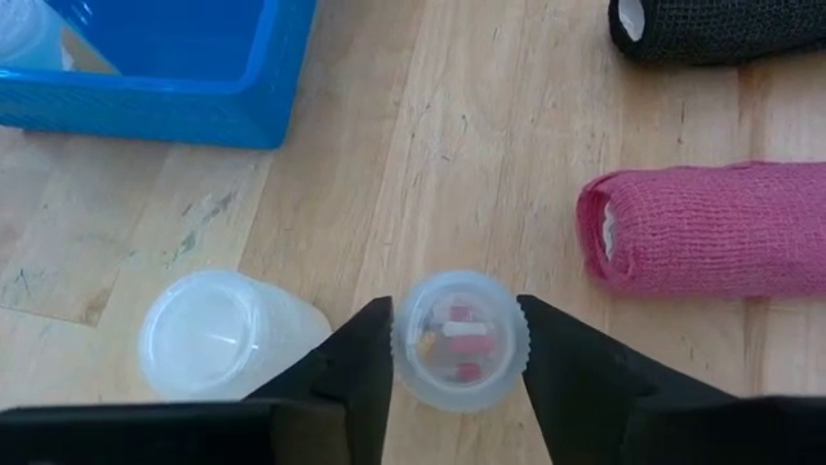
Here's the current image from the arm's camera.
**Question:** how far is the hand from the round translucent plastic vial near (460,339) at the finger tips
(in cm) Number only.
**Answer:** 1.3

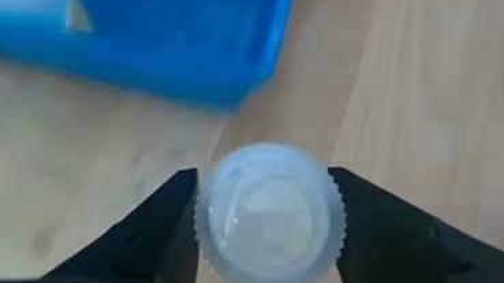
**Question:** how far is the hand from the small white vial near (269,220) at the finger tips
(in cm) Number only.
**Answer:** 2.5

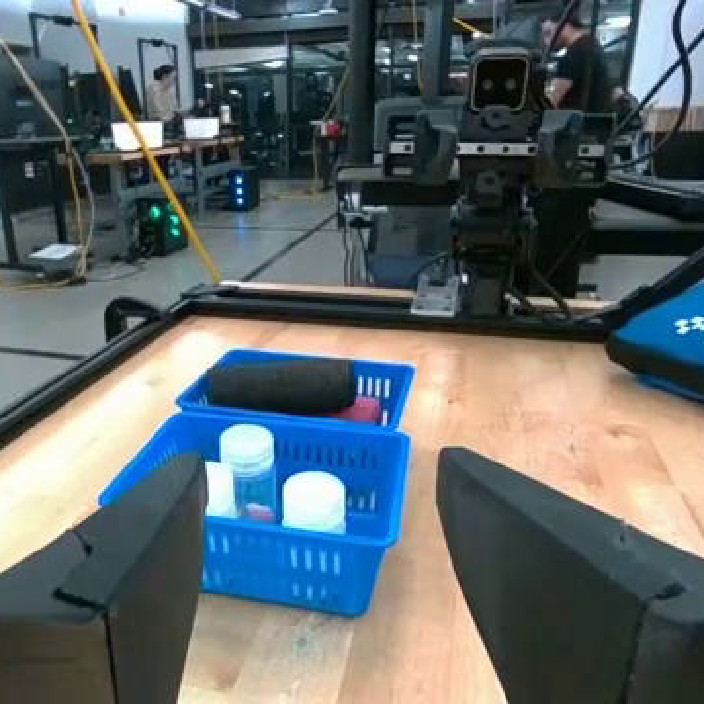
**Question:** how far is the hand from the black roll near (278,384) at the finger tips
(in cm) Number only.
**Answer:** 33.5

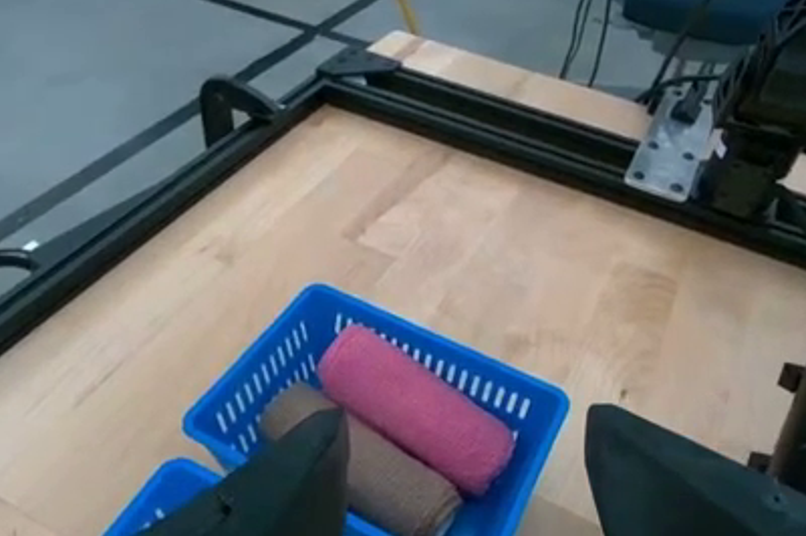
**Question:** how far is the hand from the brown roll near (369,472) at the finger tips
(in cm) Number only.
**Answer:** 19.9

